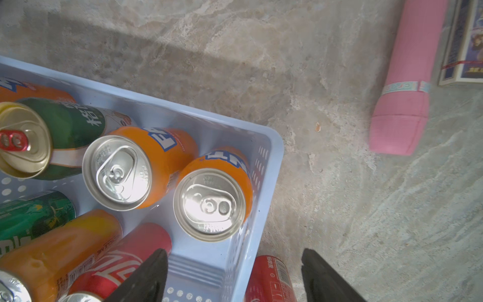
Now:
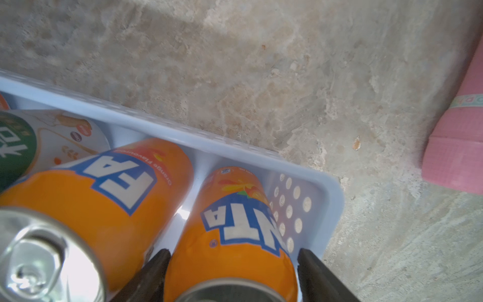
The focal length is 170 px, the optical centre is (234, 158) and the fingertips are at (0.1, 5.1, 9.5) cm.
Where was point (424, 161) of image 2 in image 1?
[370, 136]
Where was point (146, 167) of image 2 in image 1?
[171, 136]
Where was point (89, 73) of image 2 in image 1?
[131, 87]
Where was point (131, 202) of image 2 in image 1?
[165, 146]
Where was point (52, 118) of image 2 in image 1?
[111, 112]
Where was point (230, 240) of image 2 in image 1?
[210, 158]
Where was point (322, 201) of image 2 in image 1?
[271, 147]
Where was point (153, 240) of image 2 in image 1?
[174, 172]
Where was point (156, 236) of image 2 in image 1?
[175, 172]
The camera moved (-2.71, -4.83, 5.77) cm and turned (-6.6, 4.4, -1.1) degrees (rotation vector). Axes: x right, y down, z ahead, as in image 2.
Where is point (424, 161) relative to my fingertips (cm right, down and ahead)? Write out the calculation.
Same point in image 1: (370, 136)
Lens distortion: small
Corrected for the turn = (370, 136) rotated by (6.6, -4.4, 1.1) degrees = (353, 120)
Parallax in x = 353 - 424 = -71 px
Pixels from centre = 353 - 234 = 119 px
Depth = (focal length * move right - pixels from centre * move ahead) / parallax = (170 * (-2.71) - 119 * 5.77) / (-71) = (-460.7 - 686.63) / (-71) = -1147.33 / (-71) = 16.2 cm
Right of the camera = (x - centre x) * depth / focal length = (424 - 234) * 16.2 / 170 = 18.1 cm
Down from the camera = (y - centre y) * depth / focal length = (161 - 158) * 16.2 / 170 = 0.3 cm
Offset = (right, down, depth) - fingertips = (18.1, 0.3, 16.2) - (0.1, 5.1, 9.5) = (18.0, -4.8, 6.7) cm
Would the fingertips close on that exact spot? no
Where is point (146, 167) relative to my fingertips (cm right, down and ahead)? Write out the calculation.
Same point in image 1: (171, 136)
Lens distortion: small
Corrected for the turn = (171, 136) rotated by (6.6, -4.4, 1.1) degrees = (155, 113)
Parallax in y = 113 - 167 = -54 px
Pixels from centre = 113 - 158 = -45 px
Depth = (focal length * move down - pixels from centre * move ahead) / parallax = (170 * (-4.83) - (-45) * 5.77) / (-54) = (-821.1 - (-259.65)) / (-54) = -561.45 / (-54) = 10.4 cm
Right of the camera = (x - centre x) * depth / focal length = (146 - 234) * 10.4 / 170 = -5.4 cm
Down from the camera = (y - centre y) * depth / focal length = (167 - 158) * 10.4 / 170 = 0.6 cm
Offset = (right, down, depth) - fingertips = (-5.4, 0.6, 10.4) - (0.1, 5.1, 9.5) = (-5.5, -4.5, 0.9) cm
Would the fingertips close on that exact spot? no
